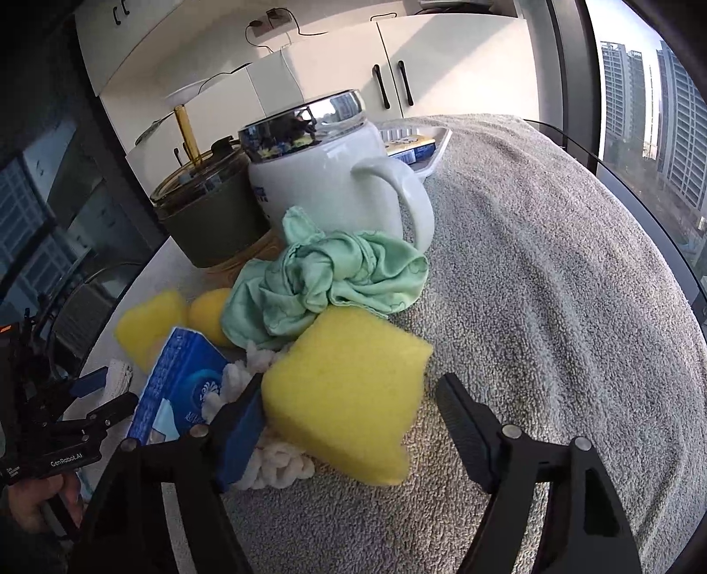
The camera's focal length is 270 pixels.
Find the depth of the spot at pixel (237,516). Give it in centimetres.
Around 10.0 cm.
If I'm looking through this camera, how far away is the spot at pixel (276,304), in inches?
Around 4.6 in.
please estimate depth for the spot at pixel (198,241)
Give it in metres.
Around 0.162 m.
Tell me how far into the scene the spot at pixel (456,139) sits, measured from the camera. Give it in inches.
Around 13.5 in.
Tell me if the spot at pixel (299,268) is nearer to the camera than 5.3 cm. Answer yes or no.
No.
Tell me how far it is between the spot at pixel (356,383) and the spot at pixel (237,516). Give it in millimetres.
Around 102 mm.
